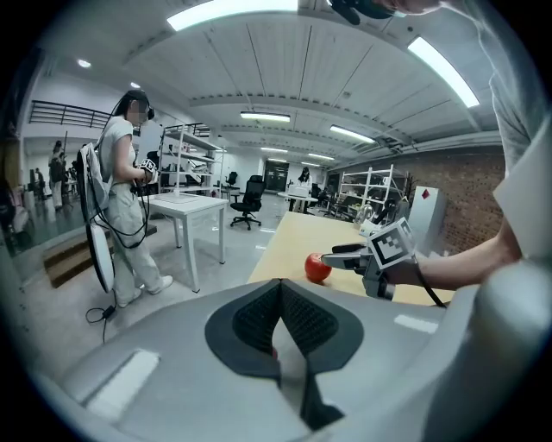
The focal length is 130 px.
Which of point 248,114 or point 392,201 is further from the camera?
point 248,114

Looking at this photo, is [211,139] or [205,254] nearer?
[205,254]

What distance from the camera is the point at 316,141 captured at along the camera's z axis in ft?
13.611

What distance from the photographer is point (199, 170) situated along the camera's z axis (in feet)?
10.511

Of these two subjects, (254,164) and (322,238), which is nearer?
(322,238)

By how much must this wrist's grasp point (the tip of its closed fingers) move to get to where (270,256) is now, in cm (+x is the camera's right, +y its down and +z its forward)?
(-3.4, 7.8, 33.6)

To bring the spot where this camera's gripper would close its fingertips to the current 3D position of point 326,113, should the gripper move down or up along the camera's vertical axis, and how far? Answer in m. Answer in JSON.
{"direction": "up", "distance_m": 2.293}

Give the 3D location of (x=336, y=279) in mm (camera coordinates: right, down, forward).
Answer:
(183, 186, 364)

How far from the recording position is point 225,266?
1.437 metres

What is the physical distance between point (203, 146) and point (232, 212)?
2172mm

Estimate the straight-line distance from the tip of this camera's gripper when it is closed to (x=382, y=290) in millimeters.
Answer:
255

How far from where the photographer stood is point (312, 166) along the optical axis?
5408mm

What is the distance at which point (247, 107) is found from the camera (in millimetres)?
2713

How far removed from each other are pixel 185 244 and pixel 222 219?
49.7cm

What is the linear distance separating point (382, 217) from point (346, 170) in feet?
14.049

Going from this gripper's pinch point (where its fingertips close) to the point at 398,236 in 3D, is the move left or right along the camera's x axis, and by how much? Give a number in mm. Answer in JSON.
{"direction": "right", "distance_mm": 201}

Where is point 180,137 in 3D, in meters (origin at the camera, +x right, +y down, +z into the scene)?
(-1.913, -1.613, 1.974)

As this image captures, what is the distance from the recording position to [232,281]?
1231 mm

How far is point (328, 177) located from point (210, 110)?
16.423 ft

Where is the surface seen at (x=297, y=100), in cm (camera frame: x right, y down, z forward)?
(40.9, -251.6, 218.2)

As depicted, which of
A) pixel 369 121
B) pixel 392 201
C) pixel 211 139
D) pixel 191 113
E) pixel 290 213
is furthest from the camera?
pixel 211 139

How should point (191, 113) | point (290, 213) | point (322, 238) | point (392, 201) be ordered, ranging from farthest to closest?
point (191, 113)
point (392, 201)
point (290, 213)
point (322, 238)

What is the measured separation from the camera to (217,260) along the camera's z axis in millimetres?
1519

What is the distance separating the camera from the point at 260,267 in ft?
1.254

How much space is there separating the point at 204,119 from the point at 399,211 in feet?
19.070

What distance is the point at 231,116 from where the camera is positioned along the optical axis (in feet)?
10.770

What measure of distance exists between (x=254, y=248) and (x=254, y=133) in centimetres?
432.6
